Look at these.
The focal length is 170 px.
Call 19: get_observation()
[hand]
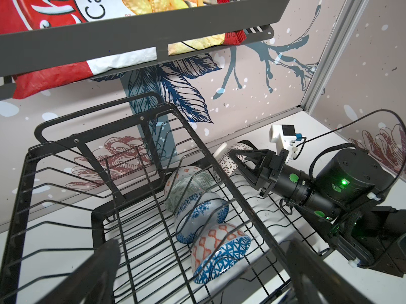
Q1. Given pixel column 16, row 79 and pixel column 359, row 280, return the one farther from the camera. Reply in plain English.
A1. Between pixel column 16, row 79 and pixel column 359, row 280, the one lying at greater depth is pixel column 359, row 280.

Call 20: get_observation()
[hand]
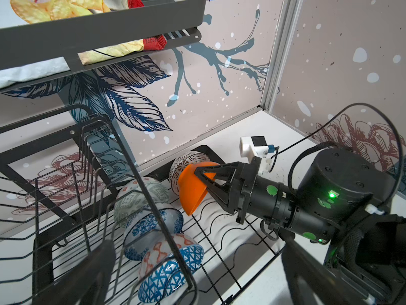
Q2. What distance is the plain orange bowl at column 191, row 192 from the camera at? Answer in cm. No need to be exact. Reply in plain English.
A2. Relative to the camera, the plain orange bowl at column 191, row 192 sits at a depth of 32cm.

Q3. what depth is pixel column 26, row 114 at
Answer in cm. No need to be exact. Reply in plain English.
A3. Relative to the camera, pixel column 26, row 114 sits at a depth of 33cm.

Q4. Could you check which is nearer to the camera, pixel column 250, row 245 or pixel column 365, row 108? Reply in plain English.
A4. In the comparison between pixel column 250, row 245 and pixel column 365, row 108, the closer to the camera is pixel column 250, row 245.

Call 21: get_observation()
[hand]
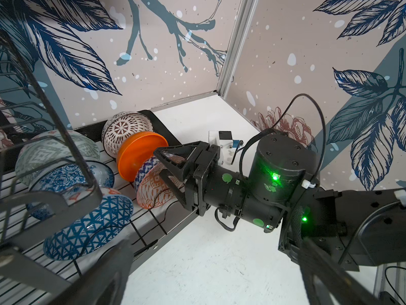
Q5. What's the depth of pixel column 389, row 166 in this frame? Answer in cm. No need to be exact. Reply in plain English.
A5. Measured from the camera, pixel column 389, row 166 is 44cm away.

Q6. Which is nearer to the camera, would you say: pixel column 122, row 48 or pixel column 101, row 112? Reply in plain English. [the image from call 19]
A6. Between pixel column 101, row 112 and pixel column 122, row 48, the nearer to the camera turns out to be pixel column 122, row 48.

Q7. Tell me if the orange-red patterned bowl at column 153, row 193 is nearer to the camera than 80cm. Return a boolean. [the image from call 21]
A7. True

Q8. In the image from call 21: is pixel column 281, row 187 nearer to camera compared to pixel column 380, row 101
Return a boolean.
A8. True

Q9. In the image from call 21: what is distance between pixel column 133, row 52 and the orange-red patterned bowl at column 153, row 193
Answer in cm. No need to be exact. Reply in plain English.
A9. distance from pixel column 133, row 52 to the orange-red patterned bowl at column 153, row 193 is roughly 36cm

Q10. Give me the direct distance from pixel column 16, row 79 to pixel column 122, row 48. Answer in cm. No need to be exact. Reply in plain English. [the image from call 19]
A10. The actual distance between pixel column 16, row 79 and pixel column 122, row 48 is close to 11cm.

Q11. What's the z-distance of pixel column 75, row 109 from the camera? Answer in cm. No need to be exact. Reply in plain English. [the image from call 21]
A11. From the lens, pixel column 75, row 109 is about 47cm away.

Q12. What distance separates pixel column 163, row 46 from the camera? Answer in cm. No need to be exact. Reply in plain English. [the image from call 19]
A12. The camera sees pixel column 163, row 46 at a depth of 21cm.

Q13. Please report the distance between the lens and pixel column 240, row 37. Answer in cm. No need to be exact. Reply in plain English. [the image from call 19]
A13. From the lens, pixel column 240, row 37 is about 25cm away.

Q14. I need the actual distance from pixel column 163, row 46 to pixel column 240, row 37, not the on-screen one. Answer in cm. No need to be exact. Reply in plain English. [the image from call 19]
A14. In the real scene, pixel column 163, row 46 and pixel column 240, row 37 are separated by 12cm, point to point.

